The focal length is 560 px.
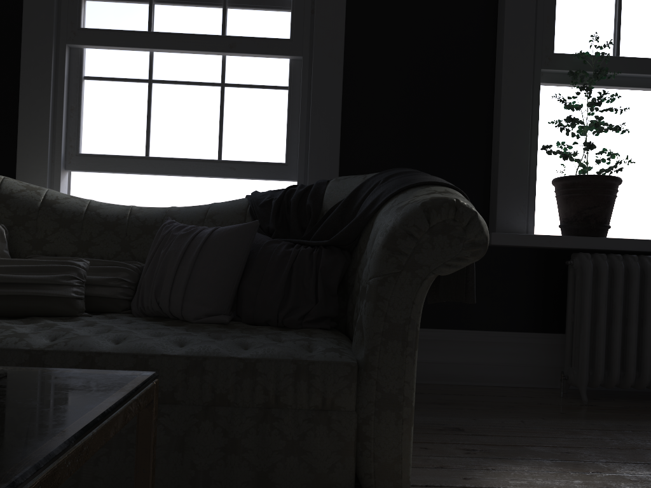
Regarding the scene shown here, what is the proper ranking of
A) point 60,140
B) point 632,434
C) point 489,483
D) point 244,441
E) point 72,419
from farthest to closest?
point 60,140 > point 632,434 > point 489,483 > point 244,441 > point 72,419

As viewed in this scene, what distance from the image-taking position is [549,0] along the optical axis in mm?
3333

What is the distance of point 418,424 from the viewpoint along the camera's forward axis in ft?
8.35

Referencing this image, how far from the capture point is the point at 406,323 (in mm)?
1732

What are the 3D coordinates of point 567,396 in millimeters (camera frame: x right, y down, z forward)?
(1381, 805, 3217)

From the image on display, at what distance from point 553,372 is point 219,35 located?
281 centimetres

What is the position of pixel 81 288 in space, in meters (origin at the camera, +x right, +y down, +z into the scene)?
(-1.01, 0.14, 2.33)

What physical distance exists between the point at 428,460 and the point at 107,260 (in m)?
1.69

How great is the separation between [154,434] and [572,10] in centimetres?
352

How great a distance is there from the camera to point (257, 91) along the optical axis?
3362 mm

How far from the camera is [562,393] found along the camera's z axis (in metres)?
3.17

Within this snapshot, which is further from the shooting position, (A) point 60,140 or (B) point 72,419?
(A) point 60,140

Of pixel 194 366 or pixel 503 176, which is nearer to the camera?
pixel 194 366

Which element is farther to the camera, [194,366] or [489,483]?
[489,483]

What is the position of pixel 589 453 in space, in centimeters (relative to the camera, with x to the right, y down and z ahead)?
(105, 79, 225)

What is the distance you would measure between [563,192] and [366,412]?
6.92 ft

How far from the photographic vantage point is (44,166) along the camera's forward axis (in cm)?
322

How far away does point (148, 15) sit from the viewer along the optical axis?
3.28 meters

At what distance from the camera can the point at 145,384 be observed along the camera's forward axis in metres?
0.76

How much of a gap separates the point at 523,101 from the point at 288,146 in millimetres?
1403

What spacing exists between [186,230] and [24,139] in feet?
4.79

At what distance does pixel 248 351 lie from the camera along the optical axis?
5.89 ft

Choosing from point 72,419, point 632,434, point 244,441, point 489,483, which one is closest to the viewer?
point 72,419
